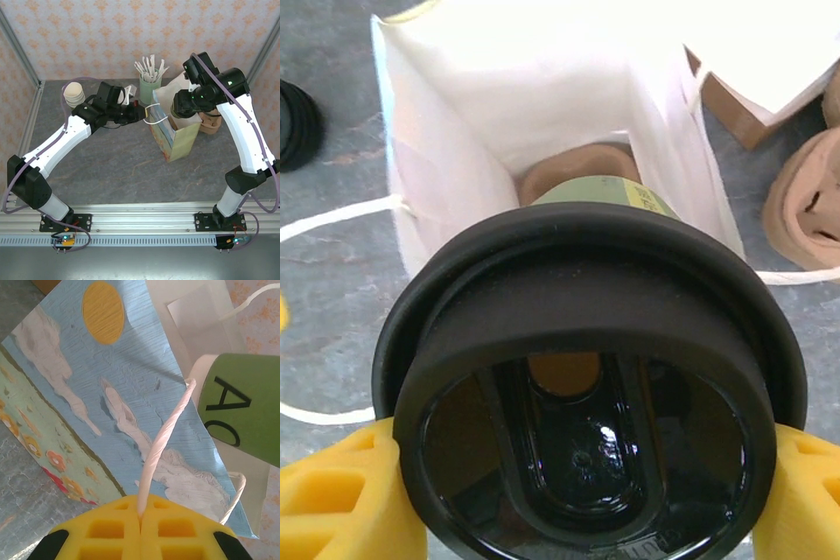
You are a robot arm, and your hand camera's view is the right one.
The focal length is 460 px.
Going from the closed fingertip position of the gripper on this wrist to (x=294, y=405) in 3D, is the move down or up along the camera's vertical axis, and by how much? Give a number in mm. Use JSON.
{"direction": "down", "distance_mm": 91}

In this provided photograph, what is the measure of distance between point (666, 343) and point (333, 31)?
0.563 m

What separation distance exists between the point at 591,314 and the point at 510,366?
20 mm

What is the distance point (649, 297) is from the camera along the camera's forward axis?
73mm

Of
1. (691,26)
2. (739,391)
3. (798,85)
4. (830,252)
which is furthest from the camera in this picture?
(691,26)

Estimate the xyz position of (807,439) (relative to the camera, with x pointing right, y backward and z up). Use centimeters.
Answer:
(4.5, -7.9, -2.9)

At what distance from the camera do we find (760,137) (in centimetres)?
38.2

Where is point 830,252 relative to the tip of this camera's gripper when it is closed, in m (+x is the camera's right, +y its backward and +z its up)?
(0.185, -0.216, 0.054)

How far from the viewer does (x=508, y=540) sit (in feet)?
0.292

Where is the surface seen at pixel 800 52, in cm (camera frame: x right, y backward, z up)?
(19.9, -35.9, 18.8)

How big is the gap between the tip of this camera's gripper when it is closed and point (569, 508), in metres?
0.012

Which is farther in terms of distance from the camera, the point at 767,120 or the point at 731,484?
the point at 767,120

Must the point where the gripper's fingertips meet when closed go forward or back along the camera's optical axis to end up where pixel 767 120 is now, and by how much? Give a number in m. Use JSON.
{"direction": "forward", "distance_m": 0.260}

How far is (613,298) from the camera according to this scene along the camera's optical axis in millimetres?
71

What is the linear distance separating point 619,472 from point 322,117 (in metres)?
0.518

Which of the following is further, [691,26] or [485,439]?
[691,26]

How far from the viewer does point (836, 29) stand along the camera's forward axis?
357mm

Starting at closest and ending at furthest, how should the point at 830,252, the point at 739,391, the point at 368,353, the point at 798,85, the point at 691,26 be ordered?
the point at 739,391 < the point at 830,252 < the point at 798,85 < the point at 691,26 < the point at 368,353

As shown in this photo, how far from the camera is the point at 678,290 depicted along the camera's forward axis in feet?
0.253

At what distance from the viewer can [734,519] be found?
3.14 inches

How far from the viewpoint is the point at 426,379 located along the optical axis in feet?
0.240

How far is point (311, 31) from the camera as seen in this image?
0.495 metres

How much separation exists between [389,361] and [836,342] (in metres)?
0.411

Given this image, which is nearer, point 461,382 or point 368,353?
point 461,382

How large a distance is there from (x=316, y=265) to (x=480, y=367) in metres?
0.471

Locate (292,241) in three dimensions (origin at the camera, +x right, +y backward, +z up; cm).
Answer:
(-27.4, -48.6, 4.0)
